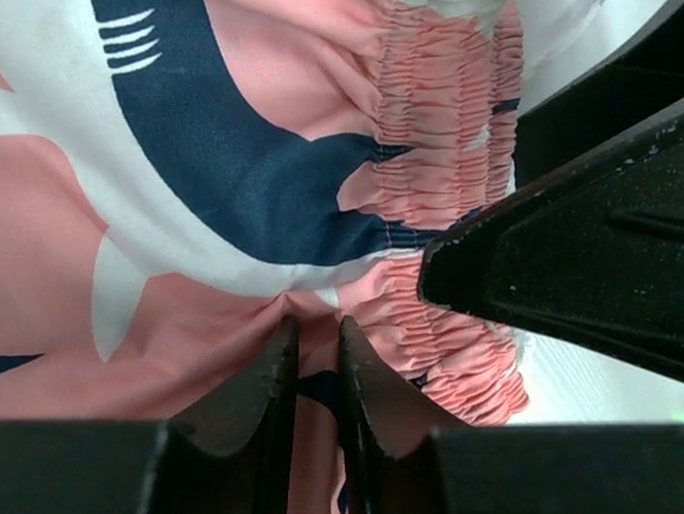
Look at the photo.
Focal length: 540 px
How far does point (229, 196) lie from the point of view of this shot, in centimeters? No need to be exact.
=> 13 cm.
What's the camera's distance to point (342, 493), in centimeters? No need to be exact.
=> Maybe 15 cm.
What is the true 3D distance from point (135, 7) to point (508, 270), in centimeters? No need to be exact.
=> Just about 10 cm.
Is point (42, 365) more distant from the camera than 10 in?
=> no
